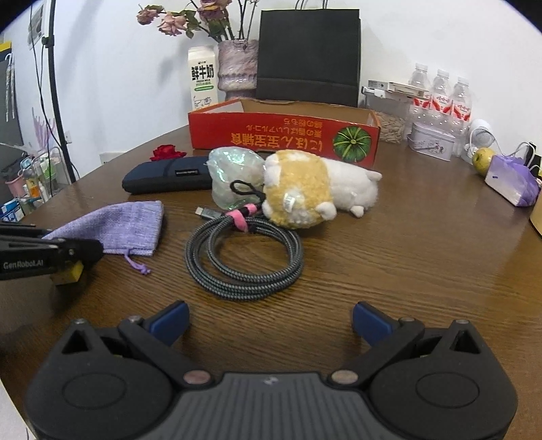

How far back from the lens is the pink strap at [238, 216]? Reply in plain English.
Its depth is about 21.3 centimetres.

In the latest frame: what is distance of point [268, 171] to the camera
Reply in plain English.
That's 19.2 centimetres.

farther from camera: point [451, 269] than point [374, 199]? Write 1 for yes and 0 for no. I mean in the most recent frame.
0

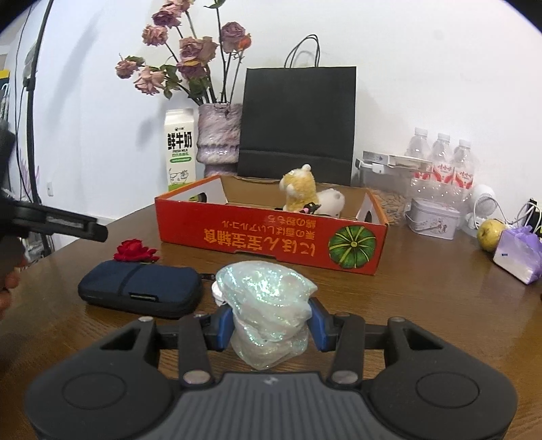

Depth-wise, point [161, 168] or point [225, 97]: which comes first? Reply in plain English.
I'd say point [225, 97].

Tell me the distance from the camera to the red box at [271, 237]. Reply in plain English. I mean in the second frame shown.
Roughly 31.9 centimetres from the viewpoint.

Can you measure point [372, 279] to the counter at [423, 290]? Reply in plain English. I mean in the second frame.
My estimate is 7.0 centimetres.

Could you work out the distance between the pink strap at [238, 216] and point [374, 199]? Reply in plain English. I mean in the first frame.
It's about 13.8 centimetres.

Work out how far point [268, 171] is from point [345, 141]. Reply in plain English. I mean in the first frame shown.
Around 21.4 centimetres, point to point.

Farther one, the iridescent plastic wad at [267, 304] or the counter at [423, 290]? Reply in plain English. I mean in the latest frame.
Probably the counter.

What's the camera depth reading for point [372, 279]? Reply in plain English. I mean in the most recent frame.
Approximately 29.9 centimetres.

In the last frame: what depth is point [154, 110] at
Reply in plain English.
It's about 68.1 centimetres away.

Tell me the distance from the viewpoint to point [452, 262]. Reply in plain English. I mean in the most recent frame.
34.8 centimetres, roughly.

